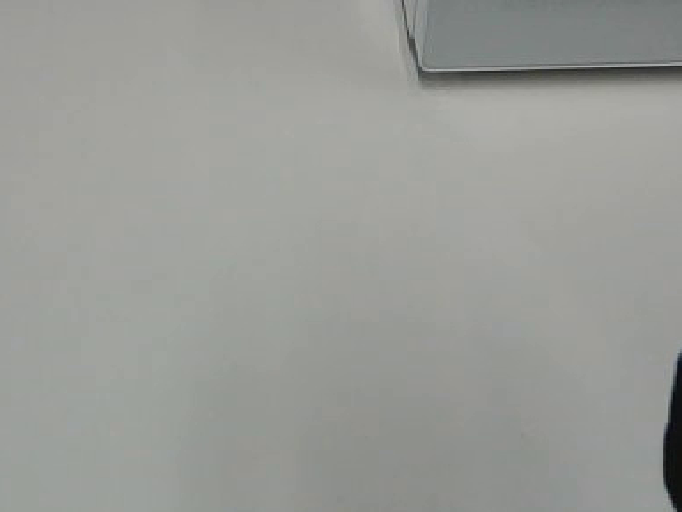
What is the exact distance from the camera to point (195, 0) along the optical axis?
566mm

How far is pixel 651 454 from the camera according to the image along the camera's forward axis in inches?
14.47

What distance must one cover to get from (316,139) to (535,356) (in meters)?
0.17

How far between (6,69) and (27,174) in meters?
0.09

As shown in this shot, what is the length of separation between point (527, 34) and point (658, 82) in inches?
3.57

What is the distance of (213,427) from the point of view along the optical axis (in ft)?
1.21

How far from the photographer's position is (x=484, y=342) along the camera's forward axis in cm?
39.9

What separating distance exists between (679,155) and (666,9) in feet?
0.26

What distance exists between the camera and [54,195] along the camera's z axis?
45.1cm

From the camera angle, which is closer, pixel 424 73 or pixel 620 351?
pixel 620 351

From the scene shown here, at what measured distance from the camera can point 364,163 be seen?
470 mm

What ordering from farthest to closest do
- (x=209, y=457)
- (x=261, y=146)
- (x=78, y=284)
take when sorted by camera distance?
(x=261, y=146) > (x=78, y=284) > (x=209, y=457)

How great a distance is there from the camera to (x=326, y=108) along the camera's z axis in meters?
0.50

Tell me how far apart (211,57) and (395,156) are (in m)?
0.14

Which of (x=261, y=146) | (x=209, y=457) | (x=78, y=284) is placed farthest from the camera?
(x=261, y=146)

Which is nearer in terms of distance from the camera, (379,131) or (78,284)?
(78,284)

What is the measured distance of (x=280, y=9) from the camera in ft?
1.84

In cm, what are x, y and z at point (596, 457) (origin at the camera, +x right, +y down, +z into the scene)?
(10.3, 8.1, 36.6)

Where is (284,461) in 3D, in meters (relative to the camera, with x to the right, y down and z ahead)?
(-0.023, 0.082, 0.360)

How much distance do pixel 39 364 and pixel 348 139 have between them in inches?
7.90

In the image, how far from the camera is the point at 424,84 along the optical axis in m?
0.51

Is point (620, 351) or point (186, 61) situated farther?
point (186, 61)

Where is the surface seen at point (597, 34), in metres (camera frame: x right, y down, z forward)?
(0.142, -0.123, 0.481)
